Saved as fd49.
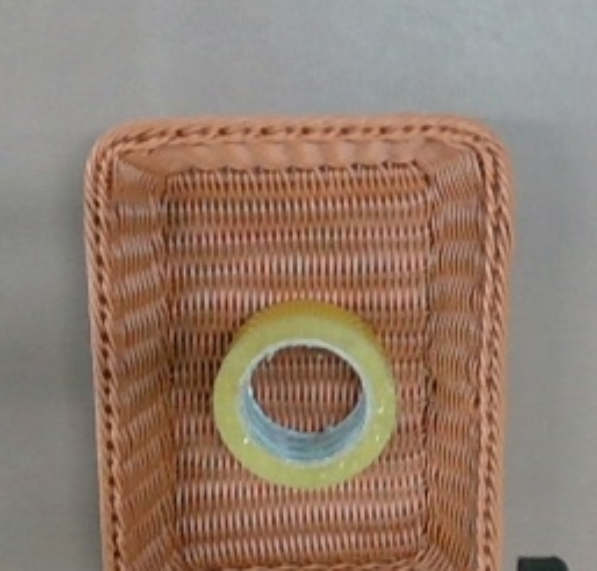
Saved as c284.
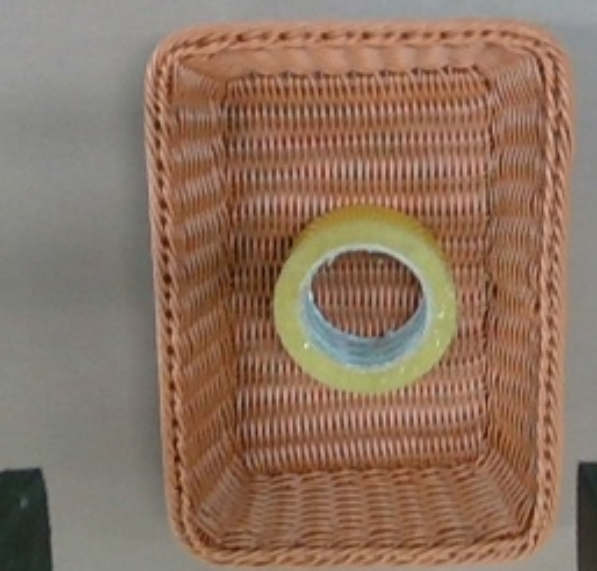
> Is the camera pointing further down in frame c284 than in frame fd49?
yes
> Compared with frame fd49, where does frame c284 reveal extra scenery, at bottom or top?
bottom
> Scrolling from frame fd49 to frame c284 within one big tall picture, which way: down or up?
down
